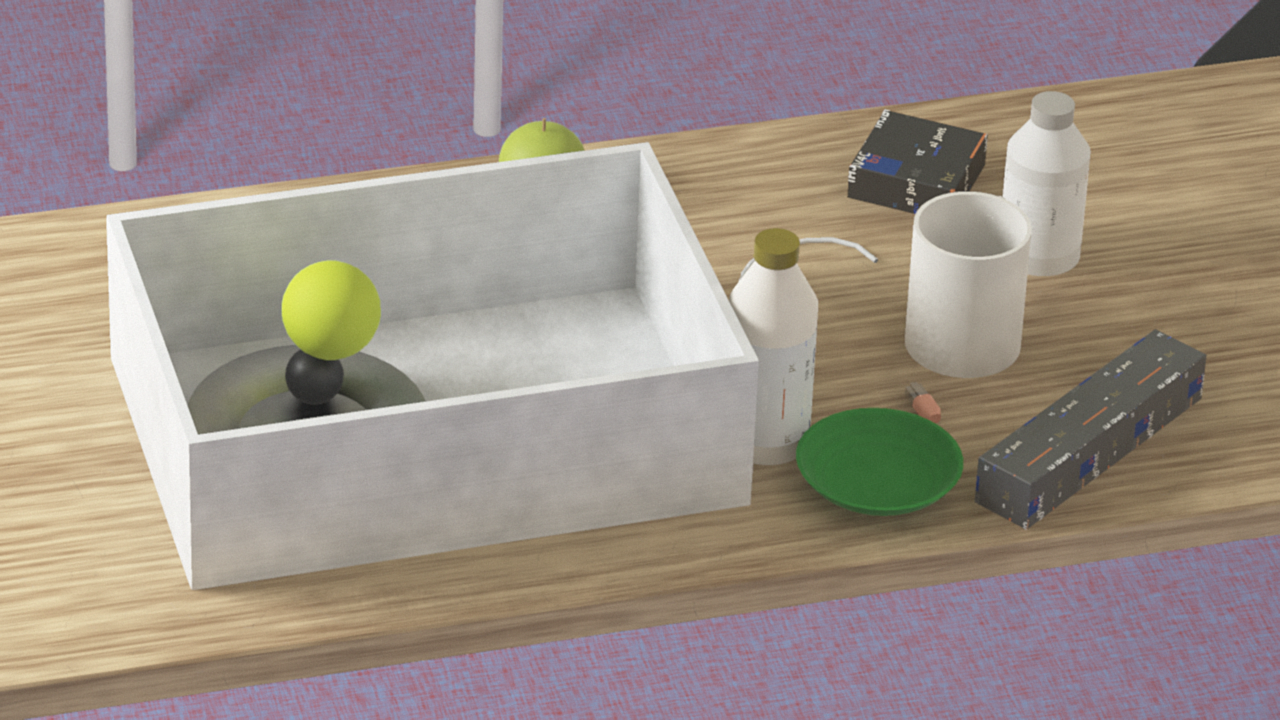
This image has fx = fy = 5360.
distance from camera to the spot at pixel (503, 363) - 369 centimeters.
the spot at pixel (884, 597) or the plug at (923, 402) nearer camera - The plug at (923, 402).
the box at (1089, 429) depth value - 359 centimeters.
the spot at pixel (408, 214) z distance from camera - 367 centimeters.
camera depth of the ball at (331, 310) - 357 centimeters.
